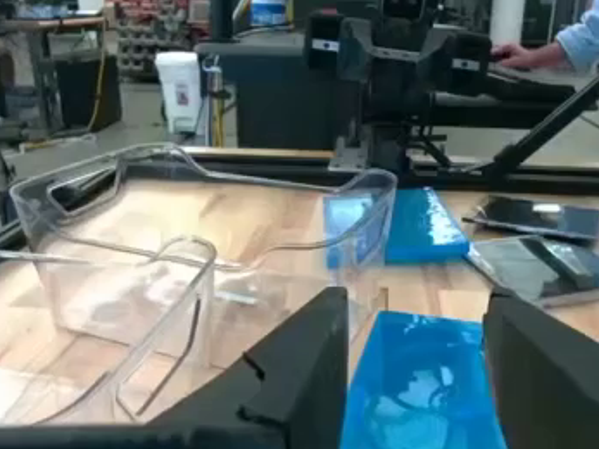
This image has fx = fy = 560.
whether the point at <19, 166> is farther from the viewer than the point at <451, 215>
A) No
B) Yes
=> B
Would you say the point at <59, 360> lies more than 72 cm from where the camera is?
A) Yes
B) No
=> B
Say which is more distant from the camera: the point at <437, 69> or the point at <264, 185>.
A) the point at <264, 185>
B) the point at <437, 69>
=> A
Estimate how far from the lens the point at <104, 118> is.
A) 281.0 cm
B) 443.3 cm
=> A
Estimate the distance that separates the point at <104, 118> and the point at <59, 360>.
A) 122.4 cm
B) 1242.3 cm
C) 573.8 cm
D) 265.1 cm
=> D
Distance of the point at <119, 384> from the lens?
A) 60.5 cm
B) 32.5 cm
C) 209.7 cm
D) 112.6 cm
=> B
